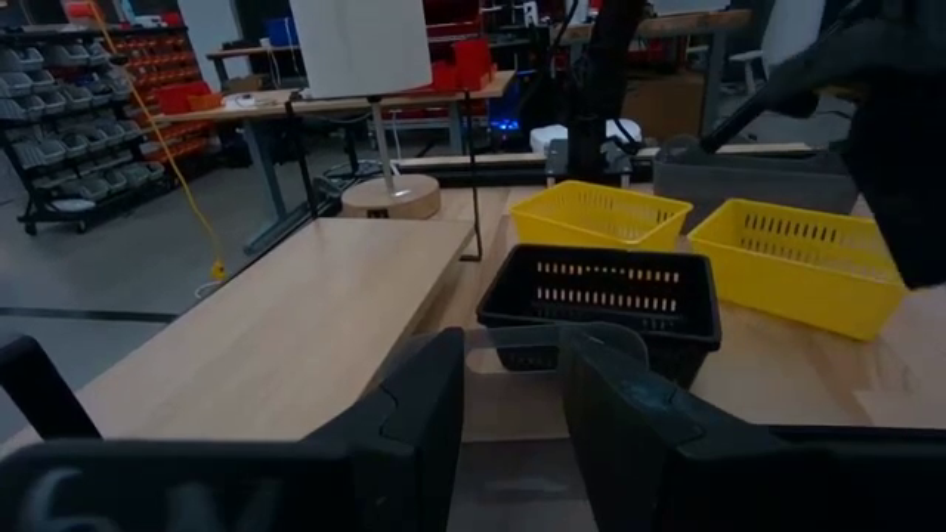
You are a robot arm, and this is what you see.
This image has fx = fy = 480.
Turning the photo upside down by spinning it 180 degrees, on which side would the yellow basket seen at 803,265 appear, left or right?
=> left
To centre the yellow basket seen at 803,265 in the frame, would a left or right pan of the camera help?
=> right
